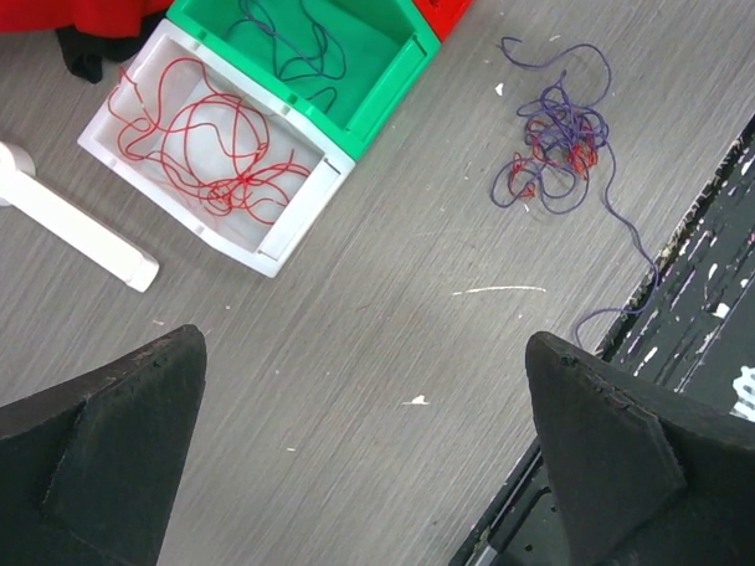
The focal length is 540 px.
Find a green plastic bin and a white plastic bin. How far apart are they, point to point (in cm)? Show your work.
Green plastic bin: pixel (355, 1), depth ≈ 44.8 cm
White plastic bin: pixel (261, 243), depth ≈ 43.9 cm
Difference in the image plane ≈ 21.8 cm
Depth difference = 44.8 - 43.9 = 0.9 cm
Total distance = sqrt(difference in the image plane^2 + depth difference^2) = sqrt(21.8^2 + 0.9^2) = 21.8 cm
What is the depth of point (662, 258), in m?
0.45
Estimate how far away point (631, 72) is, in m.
0.46
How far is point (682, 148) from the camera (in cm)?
45.4
